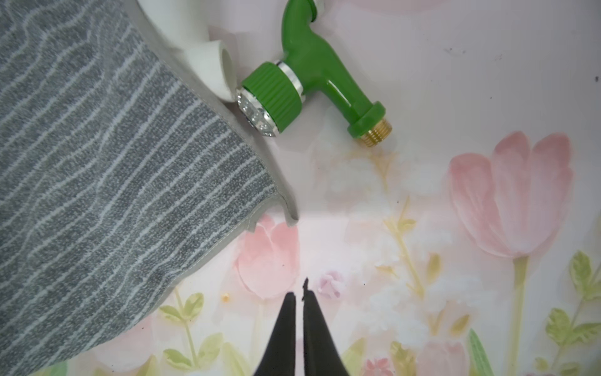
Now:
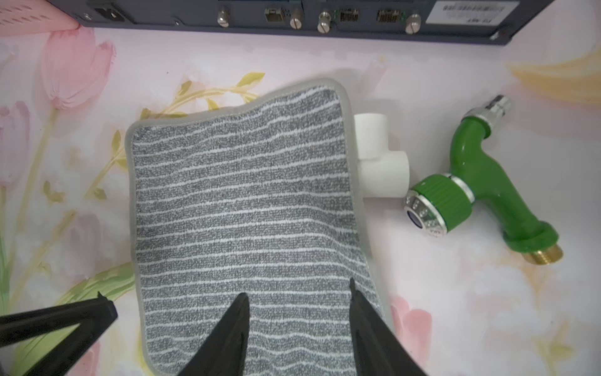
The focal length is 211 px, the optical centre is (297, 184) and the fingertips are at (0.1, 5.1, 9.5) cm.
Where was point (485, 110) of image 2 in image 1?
out of view
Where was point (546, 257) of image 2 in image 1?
[376, 134]
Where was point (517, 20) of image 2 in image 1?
out of view
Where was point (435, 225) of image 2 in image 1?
[264, 123]
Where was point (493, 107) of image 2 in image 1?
out of view
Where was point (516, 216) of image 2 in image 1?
[348, 99]
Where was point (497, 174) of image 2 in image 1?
[325, 56]
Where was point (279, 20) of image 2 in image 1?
out of view
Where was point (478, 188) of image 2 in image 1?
[306, 74]
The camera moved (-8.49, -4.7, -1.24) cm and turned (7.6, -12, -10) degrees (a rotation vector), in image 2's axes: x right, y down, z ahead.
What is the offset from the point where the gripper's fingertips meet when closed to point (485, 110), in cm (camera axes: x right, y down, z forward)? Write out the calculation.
Same point in image 1: out of view, so can't triangulate
Estimated depth: about 15.5 cm
Right of the camera: about 13.9 cm
Down from the camera: about -5.1 cm
From the fingertips = (right, down, depth) - fingertips = (13.9, -5.1, 15.5) - (0.1, 5.1, 9.5) = (13.8, -10.2, 6.0) cm
Would the fingertips close on that exact spot? no
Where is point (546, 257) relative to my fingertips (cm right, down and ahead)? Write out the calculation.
Same point in image 1: (376, 134)
Lens distortion: small
Without the rotation = (376, 134) rotated by (-7.6, 12, 10) degrees = (435, 179)
Disparity in x = 435 - 546 = -111 px
Pixels from centre = 435 - 297 = 138 px
Depth = (focal length * move right - pixels from centre * move ahead) / disparity = (211 * (-8.49) - 138 * (-1.24)) / (-111) = (-1791.39 - (-171.12)) / (-111) = -1620.27 / (-111) = 14.6 cm
Right of the camera: about 17.3 cm
Down from the camera: about 4.7 cm
From the fingertips = (right, down, depth) - fingertips = (17.3, 4.7, 14.6) - (0.1, 5.1, 9.5) = (17.2, -0.4, 5.1) cm
Would the fingertips close on that exact spot? no
